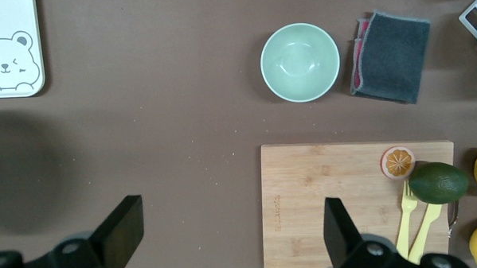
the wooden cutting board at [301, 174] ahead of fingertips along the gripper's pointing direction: 13.9 inches.
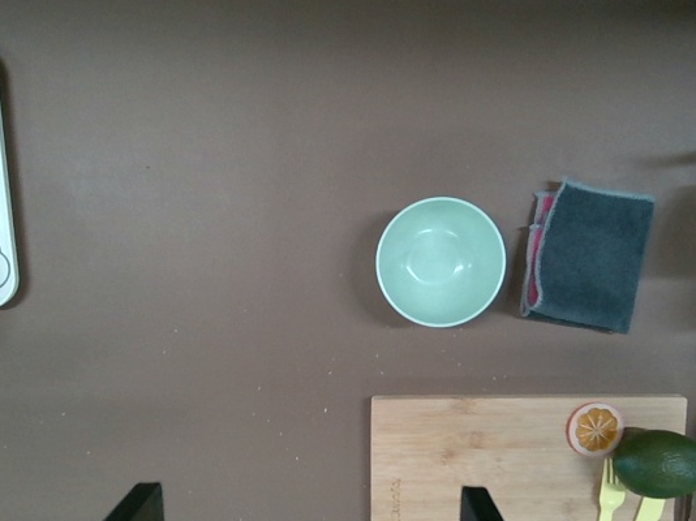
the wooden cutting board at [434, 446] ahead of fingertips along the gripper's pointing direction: 13.9 inches.
